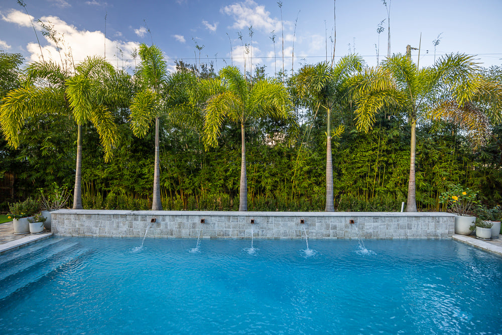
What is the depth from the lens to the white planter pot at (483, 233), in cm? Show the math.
Edges: (475, 232), (491, 232)
True span across the line of sight ≈ 33.5 cm
Span in pixels = 491 - 475 = 16 px
Focal length ≈ 220 px
Distance from the camera = focal length · true span / span in pixels = 220 · 33.5 / 16 = 460.6 cm
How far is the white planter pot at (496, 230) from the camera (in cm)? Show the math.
Edges: (496, 221), (495, 238)
True span across the line of sight ≈ 35.8 cm
Span in pixels = √((496 - 495)² + (238 - 221)²) = 17 px
Distance from the camera = focal length · true span / span in pixels = 220 · 35.8 / 17 = 463.3 cm
